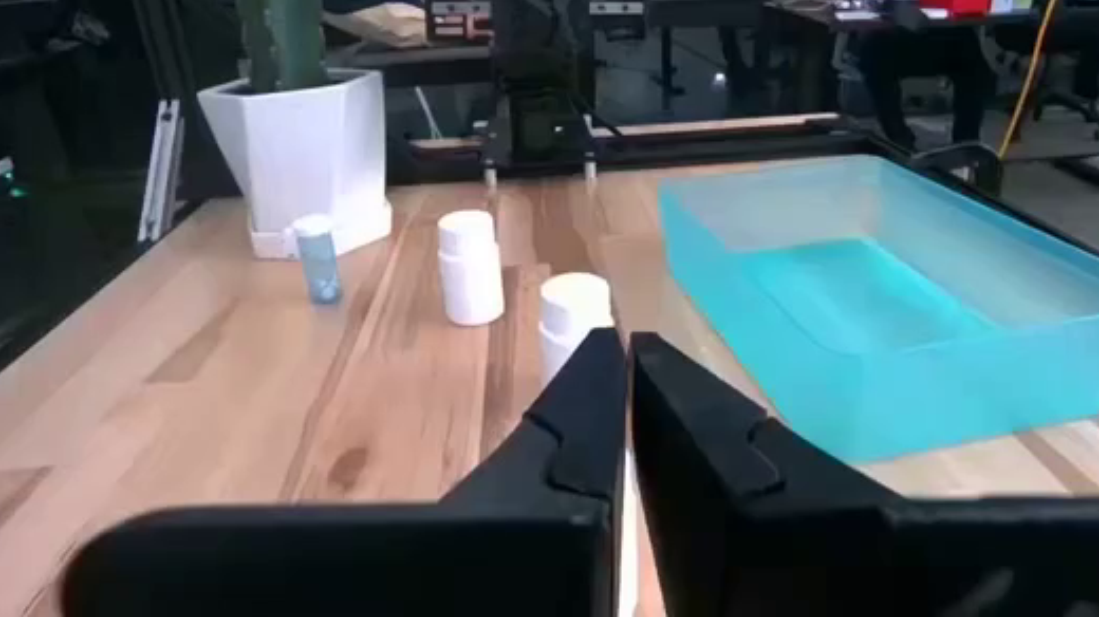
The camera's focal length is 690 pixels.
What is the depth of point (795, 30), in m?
2.631
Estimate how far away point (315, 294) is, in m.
0.511
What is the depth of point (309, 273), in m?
0.504
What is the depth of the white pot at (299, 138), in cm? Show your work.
True size ~ 12.3 cm
Opposite edges: (233, 173), (382, 156)
Size in the image = sqrt((382 - 233)**2 + (173 - 156)**2) = 150 px
Distance = focal length * true size / size in the image = 690 * 12.3 / 150 = 56.6 cm
